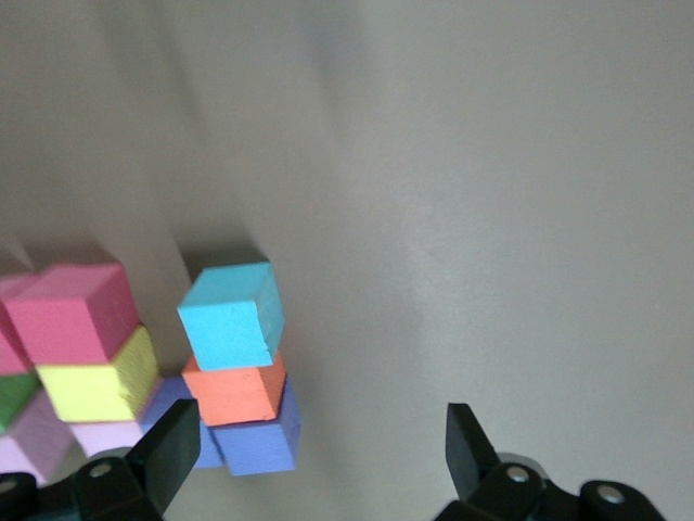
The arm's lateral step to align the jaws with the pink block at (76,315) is 19.4 centimetres to the left.
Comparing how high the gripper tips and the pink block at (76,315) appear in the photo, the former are lower.
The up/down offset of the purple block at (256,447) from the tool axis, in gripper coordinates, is 11.4 centimetres down.
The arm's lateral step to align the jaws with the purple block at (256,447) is 7.2 centimetres to the left.
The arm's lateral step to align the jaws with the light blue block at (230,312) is 7.6 centimetres to the left.
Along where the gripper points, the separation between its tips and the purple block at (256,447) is 19.1 centimetres.
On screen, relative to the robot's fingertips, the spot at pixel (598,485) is lower.
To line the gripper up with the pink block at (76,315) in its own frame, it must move 1.2 centimetres up.
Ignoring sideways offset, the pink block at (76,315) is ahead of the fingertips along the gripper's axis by 14.7 centimetres.
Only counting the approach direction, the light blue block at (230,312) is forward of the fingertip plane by 14.0 centimetres.
